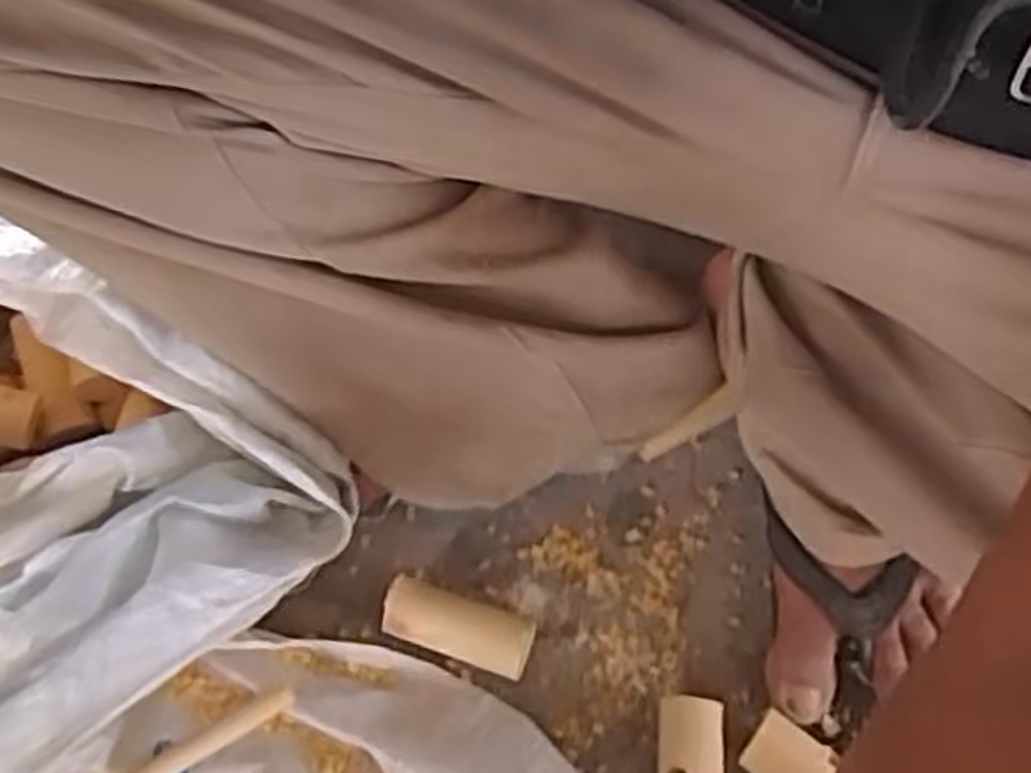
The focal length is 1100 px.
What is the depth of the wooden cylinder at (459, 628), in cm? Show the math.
Edge pixels: (383, 601), (531, 652)
Real span ≈ 8.0 cm
Span in the image = sqrt((531 - 383)^2 + (652 - 601)^2) = 157 px
Depth = focal length * real span / span in the image = 1100 * 8.0 / 157 = 56.1 cm
